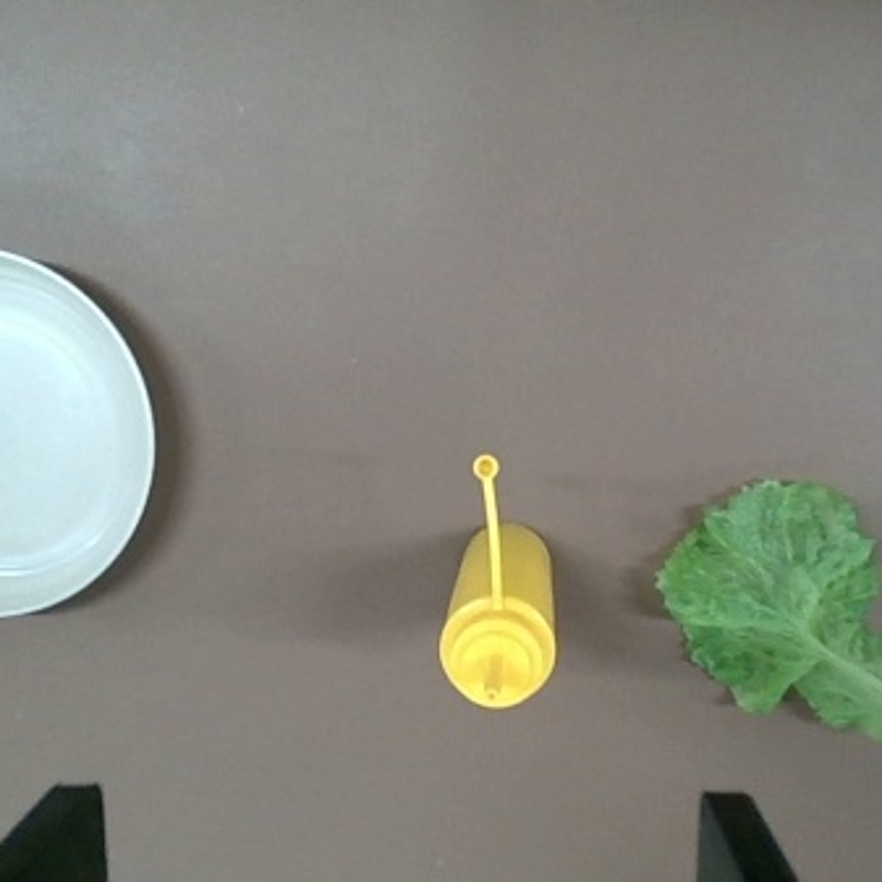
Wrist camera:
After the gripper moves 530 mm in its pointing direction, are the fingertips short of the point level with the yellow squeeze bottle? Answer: No.
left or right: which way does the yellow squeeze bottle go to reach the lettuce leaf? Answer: right
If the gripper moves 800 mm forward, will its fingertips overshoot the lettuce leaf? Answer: Yes.
